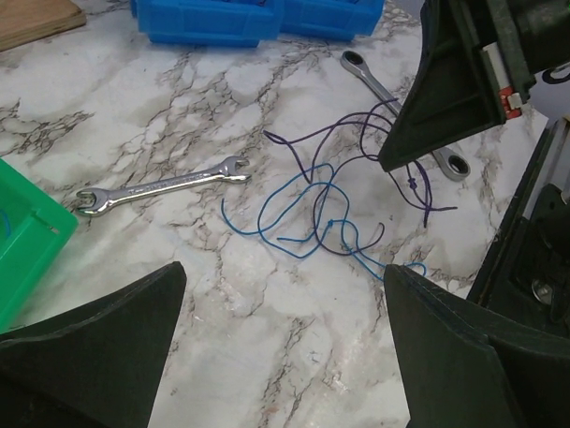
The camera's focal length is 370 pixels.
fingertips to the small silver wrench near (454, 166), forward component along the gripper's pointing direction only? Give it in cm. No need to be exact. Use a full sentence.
The forward distance from the fingertips along the gripper's axis to the small silver wrench near (454, 166) is 28 centimetres.
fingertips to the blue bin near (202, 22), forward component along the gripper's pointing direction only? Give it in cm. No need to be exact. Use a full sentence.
The forward distance from the fingertips along the gripper's axis to the blue bin near (202, 22) is 33 centimetres.
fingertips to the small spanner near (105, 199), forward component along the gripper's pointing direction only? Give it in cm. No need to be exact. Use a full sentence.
The forward distance from the fingertips along the gripper's axis to the small spanner near (105, 199) is 12 centimetres.
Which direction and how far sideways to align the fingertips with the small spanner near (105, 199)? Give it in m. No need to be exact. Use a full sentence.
The lateral shift required before the jaws line up with the small spanner near (105, 199) is 0.15 metres left.
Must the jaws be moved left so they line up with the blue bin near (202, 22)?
yes
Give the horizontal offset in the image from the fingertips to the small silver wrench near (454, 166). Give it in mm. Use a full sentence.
Measured sideways from the fingers, the position of the small silver wrench near (454, 166) is 199 millimetres right.
